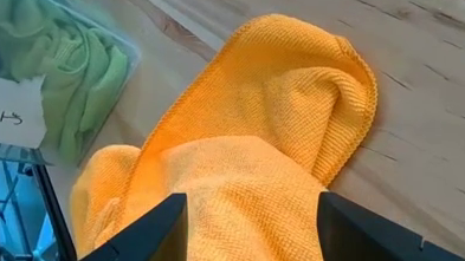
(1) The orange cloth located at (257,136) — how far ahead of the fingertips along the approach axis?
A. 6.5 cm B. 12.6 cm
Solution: B.
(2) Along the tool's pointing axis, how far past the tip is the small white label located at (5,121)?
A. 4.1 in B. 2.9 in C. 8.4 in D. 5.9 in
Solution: C.
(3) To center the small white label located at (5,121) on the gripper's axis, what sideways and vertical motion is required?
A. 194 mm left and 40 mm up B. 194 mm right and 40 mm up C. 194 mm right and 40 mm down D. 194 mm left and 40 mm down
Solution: D.
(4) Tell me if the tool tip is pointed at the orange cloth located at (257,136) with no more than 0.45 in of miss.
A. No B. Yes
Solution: A.
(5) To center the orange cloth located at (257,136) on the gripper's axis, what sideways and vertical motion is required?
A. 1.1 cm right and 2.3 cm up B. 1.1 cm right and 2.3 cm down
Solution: B.
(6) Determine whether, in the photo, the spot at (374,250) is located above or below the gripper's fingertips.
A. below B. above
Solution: A.
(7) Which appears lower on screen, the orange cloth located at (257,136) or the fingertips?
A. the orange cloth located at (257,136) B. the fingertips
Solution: B.
